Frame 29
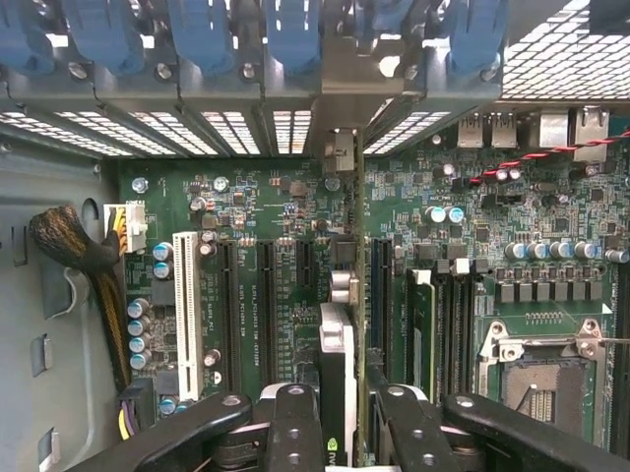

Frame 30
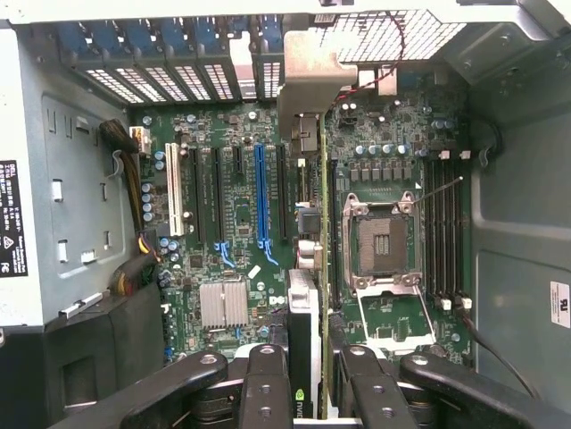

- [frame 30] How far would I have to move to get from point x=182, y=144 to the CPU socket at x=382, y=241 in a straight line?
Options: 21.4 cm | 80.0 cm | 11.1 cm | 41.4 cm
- 21.4 cm
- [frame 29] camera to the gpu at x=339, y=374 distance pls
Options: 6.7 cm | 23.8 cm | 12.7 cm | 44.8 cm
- 12.7 cm
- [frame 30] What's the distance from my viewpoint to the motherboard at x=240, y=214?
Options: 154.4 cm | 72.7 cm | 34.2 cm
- 34.2 cm
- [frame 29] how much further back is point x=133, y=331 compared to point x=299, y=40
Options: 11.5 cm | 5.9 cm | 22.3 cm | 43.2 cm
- 11.5 cm
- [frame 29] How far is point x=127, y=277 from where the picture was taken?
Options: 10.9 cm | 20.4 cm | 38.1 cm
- 20.4 cm
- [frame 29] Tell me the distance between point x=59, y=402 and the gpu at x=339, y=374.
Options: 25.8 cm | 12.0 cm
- 12.0 cm
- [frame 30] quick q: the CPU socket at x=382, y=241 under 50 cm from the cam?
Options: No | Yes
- Yes
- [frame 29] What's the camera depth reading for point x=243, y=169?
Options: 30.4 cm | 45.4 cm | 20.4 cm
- 20.4 cm
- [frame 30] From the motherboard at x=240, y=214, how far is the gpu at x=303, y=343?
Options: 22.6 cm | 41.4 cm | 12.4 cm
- 22.6 cm
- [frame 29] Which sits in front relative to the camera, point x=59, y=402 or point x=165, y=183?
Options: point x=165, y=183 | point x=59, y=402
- point x=59, y=402
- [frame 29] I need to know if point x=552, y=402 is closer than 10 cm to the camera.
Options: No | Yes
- No
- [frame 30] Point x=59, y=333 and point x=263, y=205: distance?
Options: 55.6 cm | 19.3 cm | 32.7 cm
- 19.3 cm
